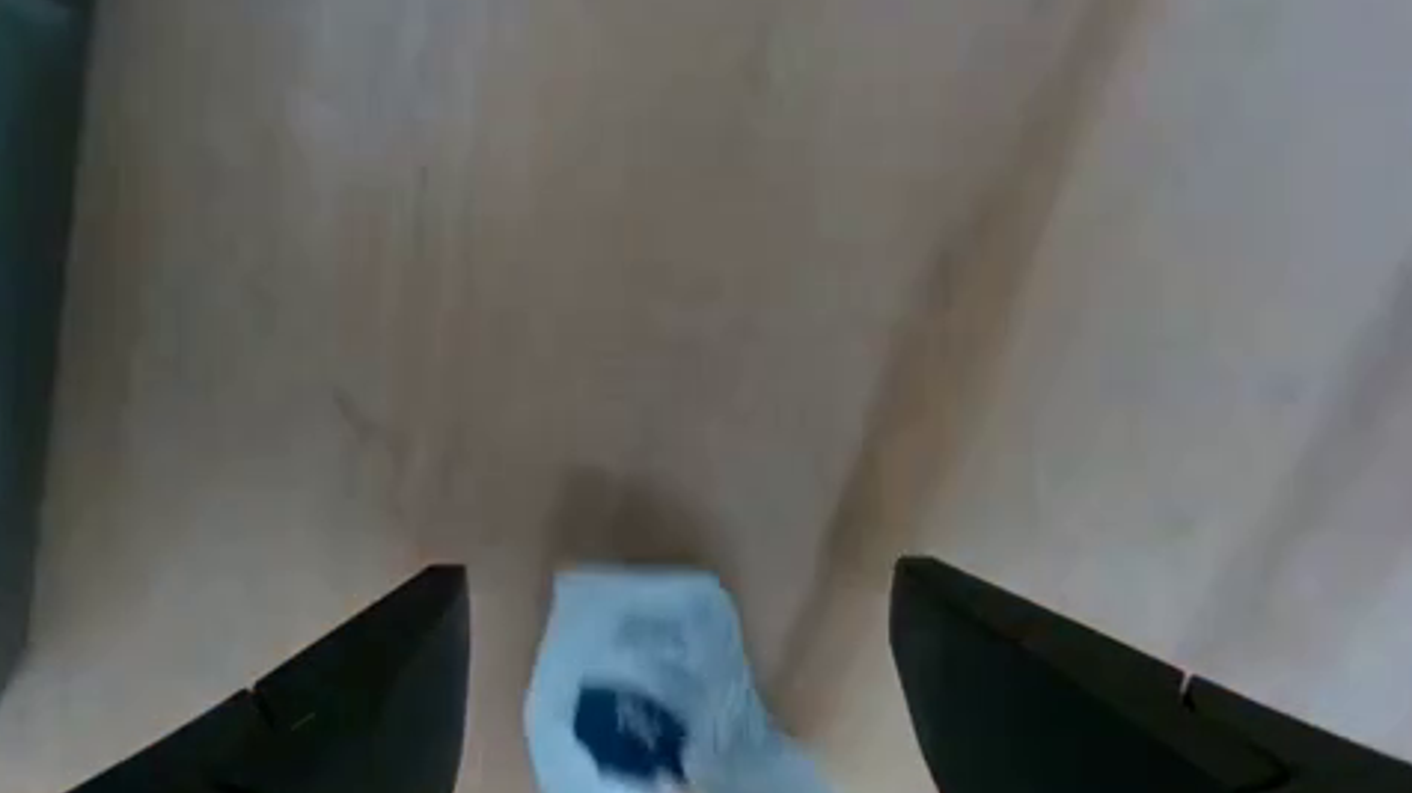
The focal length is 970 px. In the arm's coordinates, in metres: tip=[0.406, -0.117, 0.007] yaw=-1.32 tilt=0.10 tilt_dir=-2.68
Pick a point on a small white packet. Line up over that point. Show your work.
Small white packet: at (652, 732)
Where the gripper would land: (672, 583)
Gap right in the picture ~ -0.002 m
Gap up in the picture ~ -0.021 m
Picture right, in the arm's axes = (cos(yaw), sin(yaw)) = (cos(-1.32), sin(-1.32)) = (0.248, -0.969)
Picture up, in the arm's axes = (-sin(yaw), cos(yaw)) = (0.969, 0.248)
Move = gap right * picture right + gap up * picture up = -0.002 * (0.248, -0.969) + (-0.021) * (0.969, 0.248) = (-0.021, -0.003) m
New position = tip + move = (0.406, -0.117) + (-0.021, -0.003) = (0.385, -0.120) m
Distance to move = sqrt((-0.021)**2 + (-0.003)**2) = 0.021 m
Lined up before the move (within 0.02 m)? 0.021 >= 0.02, so no
